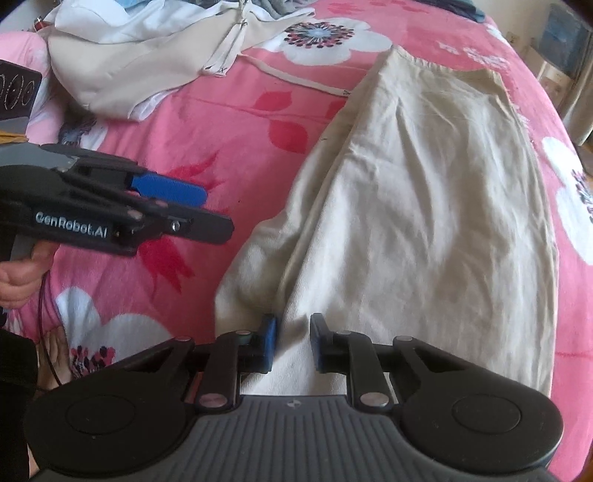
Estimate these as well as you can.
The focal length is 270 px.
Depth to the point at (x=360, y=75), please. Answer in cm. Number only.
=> 30.7
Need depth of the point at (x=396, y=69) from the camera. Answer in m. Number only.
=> 0.249
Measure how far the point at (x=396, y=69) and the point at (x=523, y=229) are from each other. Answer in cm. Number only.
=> 21.7
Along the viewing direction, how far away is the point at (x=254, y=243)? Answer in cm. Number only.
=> 18.6
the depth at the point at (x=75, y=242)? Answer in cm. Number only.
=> 9.0
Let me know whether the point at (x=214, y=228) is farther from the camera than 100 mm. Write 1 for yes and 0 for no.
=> 1
